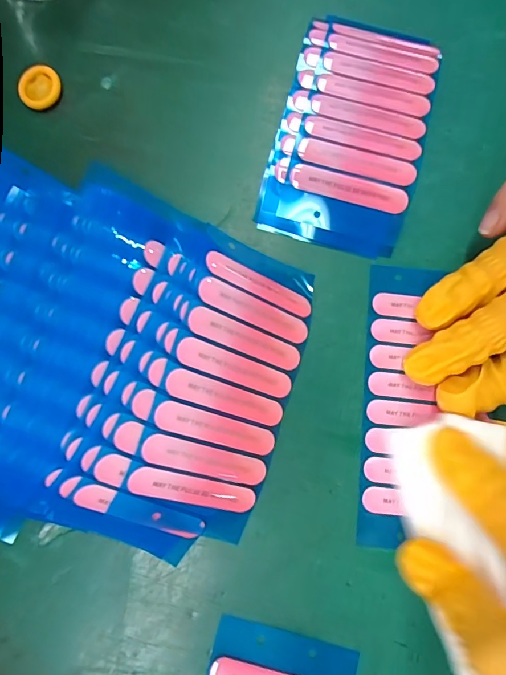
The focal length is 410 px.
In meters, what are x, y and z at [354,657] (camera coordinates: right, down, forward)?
(0.038, 0.120, 0.155)

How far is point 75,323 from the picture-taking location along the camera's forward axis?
141 millimetres

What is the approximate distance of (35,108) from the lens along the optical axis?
194mm

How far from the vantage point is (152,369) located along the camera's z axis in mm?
141

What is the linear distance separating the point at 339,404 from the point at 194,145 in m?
0.139

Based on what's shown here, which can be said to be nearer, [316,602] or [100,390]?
[100,390]

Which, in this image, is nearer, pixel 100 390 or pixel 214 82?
pixel 100 390

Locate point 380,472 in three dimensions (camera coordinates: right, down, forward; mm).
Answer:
(52, 55, 167)

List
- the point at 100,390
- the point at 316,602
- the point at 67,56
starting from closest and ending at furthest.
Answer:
the point at 100,390 < the point at 316,602 < the point at 67,56

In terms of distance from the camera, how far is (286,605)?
158 millimetres

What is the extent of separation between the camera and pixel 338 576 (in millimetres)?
161

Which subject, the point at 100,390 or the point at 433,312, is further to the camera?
the point at 433,312

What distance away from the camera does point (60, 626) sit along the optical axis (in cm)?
15.5

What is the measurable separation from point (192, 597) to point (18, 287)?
13.2 cm

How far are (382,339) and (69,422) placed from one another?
0.418 ft

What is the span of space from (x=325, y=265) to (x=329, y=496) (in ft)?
0.326

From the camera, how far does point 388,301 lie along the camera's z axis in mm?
182

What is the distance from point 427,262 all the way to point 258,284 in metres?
0.082

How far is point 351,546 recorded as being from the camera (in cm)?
16.3

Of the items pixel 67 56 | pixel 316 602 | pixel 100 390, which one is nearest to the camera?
pixel 100 390

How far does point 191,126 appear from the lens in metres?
0.198

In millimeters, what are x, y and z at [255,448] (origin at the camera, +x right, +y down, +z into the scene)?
(1, 43, 160)

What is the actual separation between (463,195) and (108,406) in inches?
7.13
